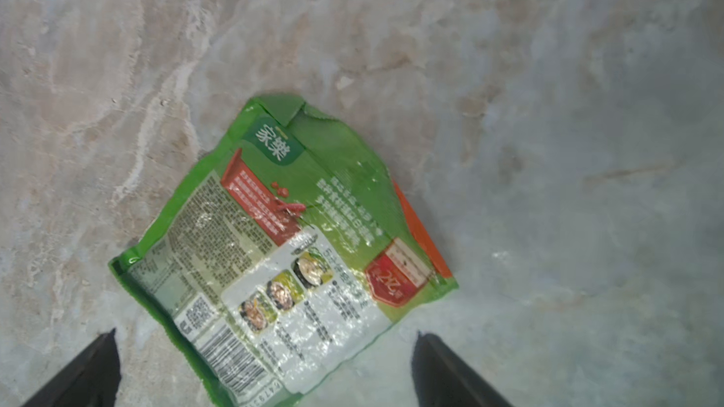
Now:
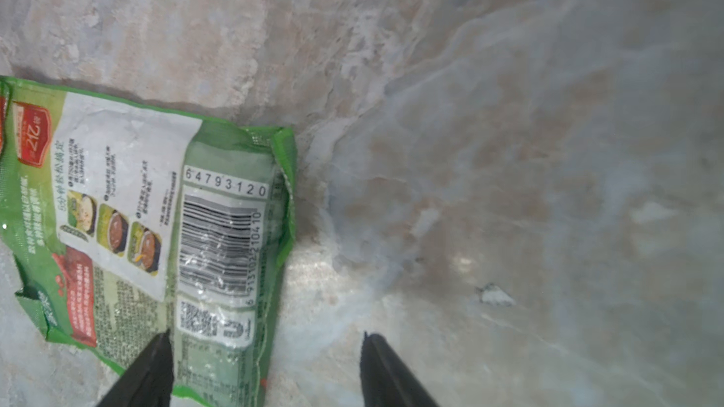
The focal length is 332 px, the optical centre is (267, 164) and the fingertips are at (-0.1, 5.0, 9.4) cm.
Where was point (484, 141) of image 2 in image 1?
[262, 60]
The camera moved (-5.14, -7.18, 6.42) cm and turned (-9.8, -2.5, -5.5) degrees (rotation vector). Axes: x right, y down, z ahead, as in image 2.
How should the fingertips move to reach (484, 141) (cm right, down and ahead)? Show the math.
Match in image 1: (262, 60)
Lens distortion: small
Corrected for the turn = (262, 60) rotated by (9.8, 2.5, 5.5) degrees = (290, -6)
Parallax in x = 290 - 484 = -194 px
Pixels from centre = 290 - 267 = 23 px
Depth = (focal length * move right - pixels from centre * move ahead) / parallax = (332 * (-5.14) - 23 * 6.42) / (-194) = (-1706.48 - 147.66) / (-194) = -1854.14 / (-194) = 9.6 cm
Right of the camera = (x - centre x) * depth / focal length = (484 - 267) * 9.6 / 332 = 6.3 cm
Down from the camera = (y - centre y) * depth / focal length = (141 - 164) * 9.6 / 332 = -0.7 cm
Offset = (right, down, depth) - fingertips = (6.3, -0.7, 9.6) - (-0.1, 5.0, 9.4) = (6.4, -5.7, 0.2) cm
Between the fingers? no
